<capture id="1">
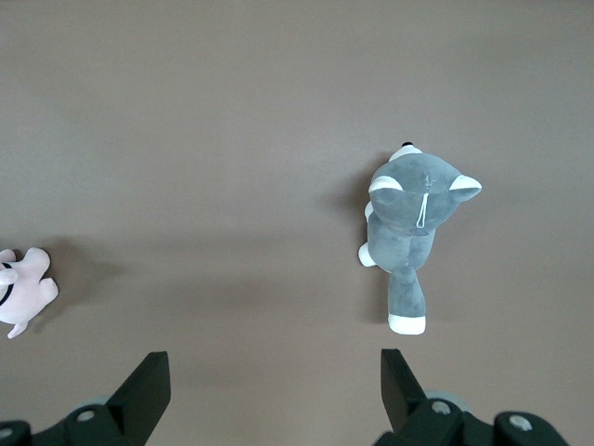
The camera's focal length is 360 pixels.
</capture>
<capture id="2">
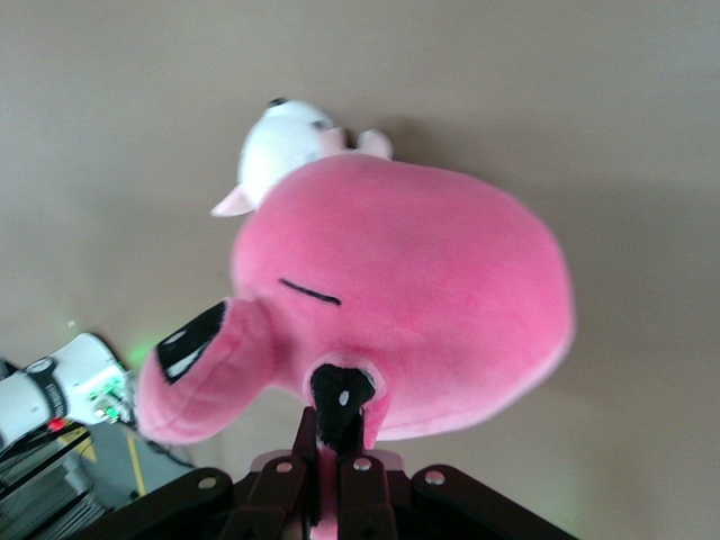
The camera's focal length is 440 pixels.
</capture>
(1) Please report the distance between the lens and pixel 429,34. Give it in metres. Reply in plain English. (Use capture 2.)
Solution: The camera sees pixel 429,34 at a depth of 0.436 m.
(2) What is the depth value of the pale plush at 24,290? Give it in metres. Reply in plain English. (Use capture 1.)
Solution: The camera is separated from the pale plush at 24,290 by 0.553 m.
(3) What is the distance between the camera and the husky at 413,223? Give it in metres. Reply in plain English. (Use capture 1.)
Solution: The camera sees the husky at 413,223 at a depth of 0.473 m.
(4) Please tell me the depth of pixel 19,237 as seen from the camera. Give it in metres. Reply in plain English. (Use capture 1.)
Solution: The camera is separated from pixel 19,237 by 0.607 m.
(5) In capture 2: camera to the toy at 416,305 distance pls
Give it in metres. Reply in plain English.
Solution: The depth of the toy at 416,305 is 0.169 m.
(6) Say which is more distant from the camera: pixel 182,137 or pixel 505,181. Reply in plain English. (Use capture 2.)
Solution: Of the pair pixel 182,137 and pixel 505,181, the one farther out is pixel 182,137.
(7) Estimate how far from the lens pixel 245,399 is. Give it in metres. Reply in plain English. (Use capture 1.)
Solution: The depth of pixel 245,399 is 0.636 m.
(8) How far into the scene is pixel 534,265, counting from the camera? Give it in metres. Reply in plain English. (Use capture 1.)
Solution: In camera coordinates, pixel 534,265 has a depth of 0.617 m.
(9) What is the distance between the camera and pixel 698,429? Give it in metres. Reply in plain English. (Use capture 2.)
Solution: Judging by eye, pixel 698,429 is 0.457 m from the camera.
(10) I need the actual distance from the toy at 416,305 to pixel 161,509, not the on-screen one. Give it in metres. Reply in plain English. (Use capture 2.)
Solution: In the real scene, the toy at 416,305 and pixel 161,509 are separated by 0.106 m, point to point.
